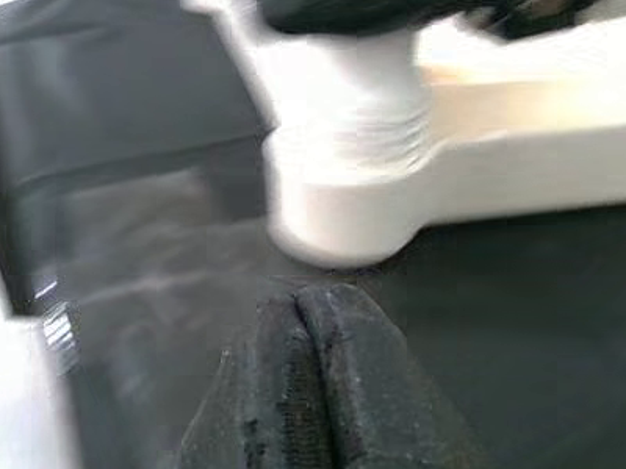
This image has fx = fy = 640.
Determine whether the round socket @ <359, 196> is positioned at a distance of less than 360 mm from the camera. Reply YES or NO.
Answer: YES.
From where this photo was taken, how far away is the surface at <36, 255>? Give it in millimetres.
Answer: 224
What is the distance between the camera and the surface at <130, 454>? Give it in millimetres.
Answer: 161
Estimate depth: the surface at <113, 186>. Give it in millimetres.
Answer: 266
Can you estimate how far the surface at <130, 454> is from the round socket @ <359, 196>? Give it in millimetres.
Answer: 109
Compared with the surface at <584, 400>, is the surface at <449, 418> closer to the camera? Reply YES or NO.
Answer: YES.
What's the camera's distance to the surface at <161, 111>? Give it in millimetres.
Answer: 327
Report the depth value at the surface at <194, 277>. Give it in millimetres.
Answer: 221
